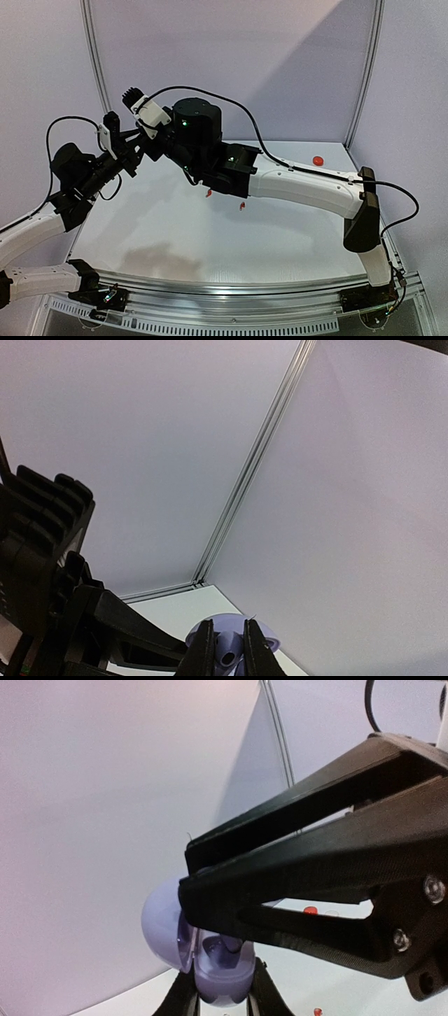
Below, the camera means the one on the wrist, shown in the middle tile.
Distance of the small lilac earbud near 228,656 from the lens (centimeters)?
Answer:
8.6 cm
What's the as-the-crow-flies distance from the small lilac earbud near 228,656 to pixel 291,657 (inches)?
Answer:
25.9 in
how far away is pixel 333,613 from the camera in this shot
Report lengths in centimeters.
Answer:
52.7 cm
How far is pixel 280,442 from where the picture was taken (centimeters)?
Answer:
66.0 cm
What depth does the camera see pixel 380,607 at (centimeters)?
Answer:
45.0 cm
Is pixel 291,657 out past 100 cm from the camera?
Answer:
nope
